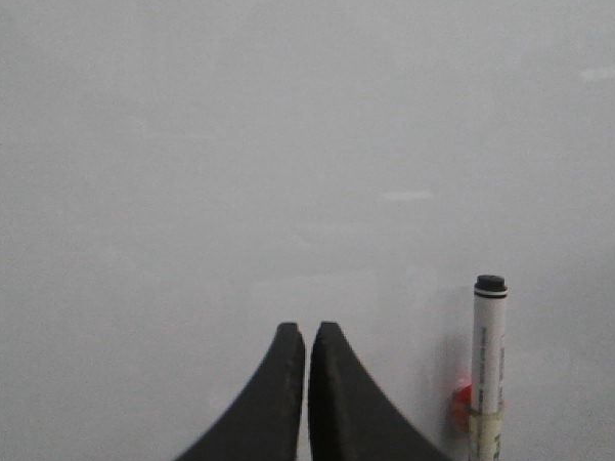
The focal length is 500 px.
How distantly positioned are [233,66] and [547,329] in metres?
0.211

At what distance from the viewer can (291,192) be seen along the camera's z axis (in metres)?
0.227

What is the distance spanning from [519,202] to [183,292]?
172mm

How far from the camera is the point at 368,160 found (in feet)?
0.778

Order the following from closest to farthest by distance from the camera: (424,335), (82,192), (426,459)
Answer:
(426,459), (82,192), (424,335)

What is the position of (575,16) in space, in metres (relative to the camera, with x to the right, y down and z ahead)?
(0.137, -0.109, 0.257)

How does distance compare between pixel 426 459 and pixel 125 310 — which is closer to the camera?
pixel 426 459

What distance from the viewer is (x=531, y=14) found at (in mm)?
250

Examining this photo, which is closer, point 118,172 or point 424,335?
point 118,172

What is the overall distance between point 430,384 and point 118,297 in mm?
155

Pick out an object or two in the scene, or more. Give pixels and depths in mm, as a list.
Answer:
- marker pen (489, 369): 254 mm
- board (237, 143): 217 mm

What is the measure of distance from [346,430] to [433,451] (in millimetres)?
12

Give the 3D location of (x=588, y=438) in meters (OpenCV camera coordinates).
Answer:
(0.154, 0.114, 0.282)

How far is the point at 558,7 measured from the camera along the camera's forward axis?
25.4 cm

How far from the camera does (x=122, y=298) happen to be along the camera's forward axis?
8.60 inches

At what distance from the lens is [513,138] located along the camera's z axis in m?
0.255

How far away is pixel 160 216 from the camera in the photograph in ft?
0.706

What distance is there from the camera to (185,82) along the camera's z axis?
207mm
